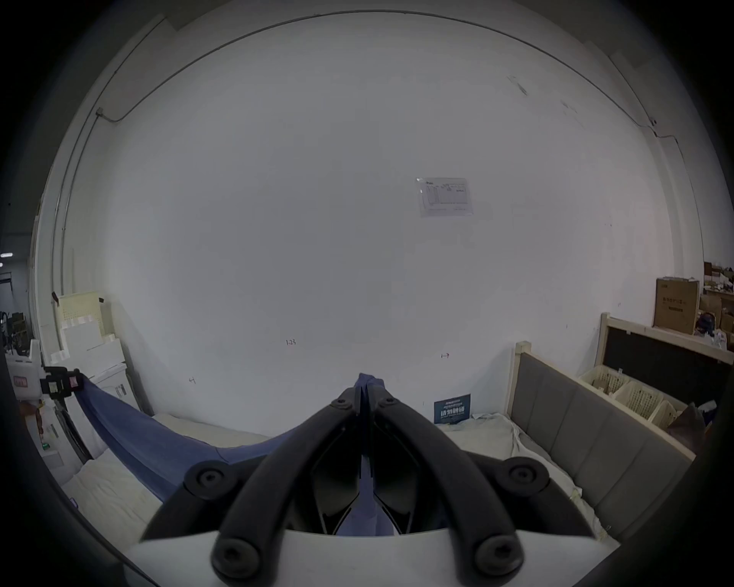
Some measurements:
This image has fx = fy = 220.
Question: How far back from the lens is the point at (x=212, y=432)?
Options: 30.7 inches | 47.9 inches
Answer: 30.7 inches

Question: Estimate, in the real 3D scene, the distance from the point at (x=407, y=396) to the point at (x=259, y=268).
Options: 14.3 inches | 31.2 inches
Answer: 31.2 inches

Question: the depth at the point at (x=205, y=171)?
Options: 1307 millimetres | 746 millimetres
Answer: 746 millimetres

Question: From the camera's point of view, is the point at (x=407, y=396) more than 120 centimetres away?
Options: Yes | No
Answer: No

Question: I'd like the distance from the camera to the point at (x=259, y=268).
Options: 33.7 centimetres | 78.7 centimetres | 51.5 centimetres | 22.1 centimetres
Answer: 78.7 centimetres

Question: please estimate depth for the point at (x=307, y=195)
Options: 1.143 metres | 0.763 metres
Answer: 0.763 metres

